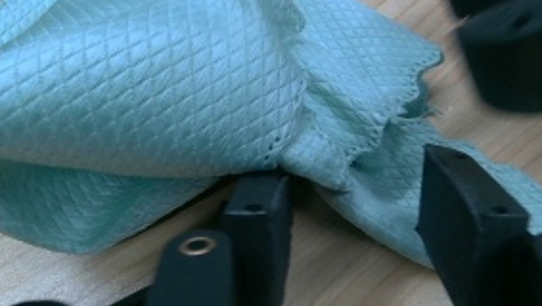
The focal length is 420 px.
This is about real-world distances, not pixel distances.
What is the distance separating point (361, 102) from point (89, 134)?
56 millimetres

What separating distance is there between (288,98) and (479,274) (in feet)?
0.15

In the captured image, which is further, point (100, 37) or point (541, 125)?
point (541, 125)

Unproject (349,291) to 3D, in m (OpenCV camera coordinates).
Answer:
(0.020, 0.036, 0.105)

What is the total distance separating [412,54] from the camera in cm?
10.9

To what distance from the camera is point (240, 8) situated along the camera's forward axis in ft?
0.24

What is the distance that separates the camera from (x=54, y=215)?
0.09m

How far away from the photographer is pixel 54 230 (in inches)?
3.46

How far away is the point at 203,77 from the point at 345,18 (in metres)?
0.06

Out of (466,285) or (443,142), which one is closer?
(466,285)

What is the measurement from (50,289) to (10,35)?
6.7 cm

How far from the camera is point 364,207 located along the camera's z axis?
9.4 centimetres

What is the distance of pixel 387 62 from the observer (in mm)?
108

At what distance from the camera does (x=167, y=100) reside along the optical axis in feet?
0.22

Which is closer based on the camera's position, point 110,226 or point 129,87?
point 129,87

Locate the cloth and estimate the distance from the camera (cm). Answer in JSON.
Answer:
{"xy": [129, 88], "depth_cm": 6.6}

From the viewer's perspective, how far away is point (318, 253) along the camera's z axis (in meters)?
0.11

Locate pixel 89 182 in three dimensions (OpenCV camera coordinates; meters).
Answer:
(-0.036, 0.006, 0.088)
